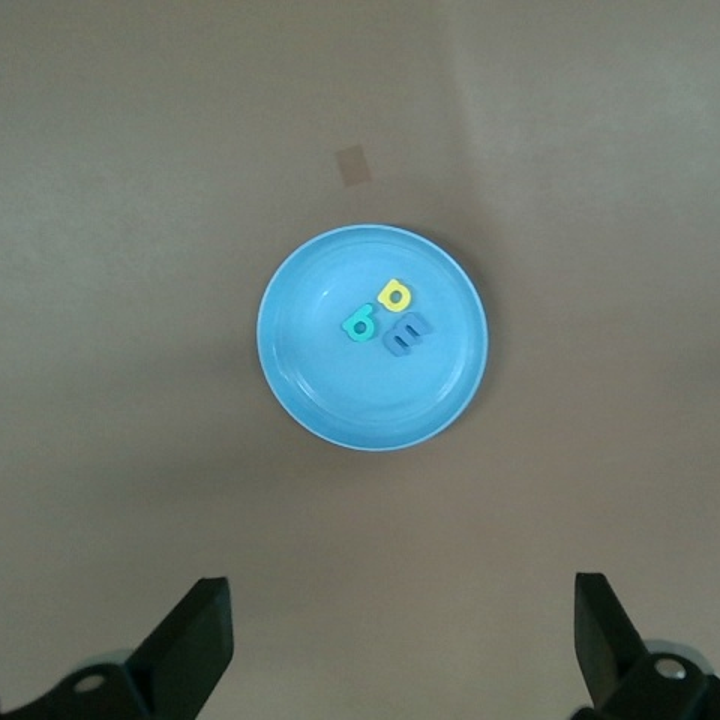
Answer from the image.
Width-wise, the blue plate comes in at 19.6 cm.
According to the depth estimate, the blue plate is 51.0 cm from the camera.
